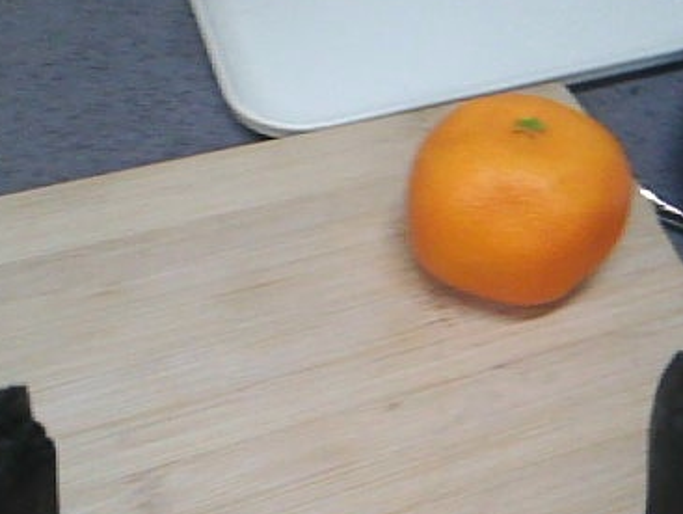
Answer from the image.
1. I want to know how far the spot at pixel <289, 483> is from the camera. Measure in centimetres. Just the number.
26.9
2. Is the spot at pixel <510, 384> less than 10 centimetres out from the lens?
No.
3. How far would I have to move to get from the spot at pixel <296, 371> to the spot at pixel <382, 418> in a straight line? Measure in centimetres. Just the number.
3.2
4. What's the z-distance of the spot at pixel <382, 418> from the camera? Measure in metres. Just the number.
0.283
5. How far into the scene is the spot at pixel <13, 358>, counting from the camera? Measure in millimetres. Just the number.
297
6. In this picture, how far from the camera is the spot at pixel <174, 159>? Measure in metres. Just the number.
0.382
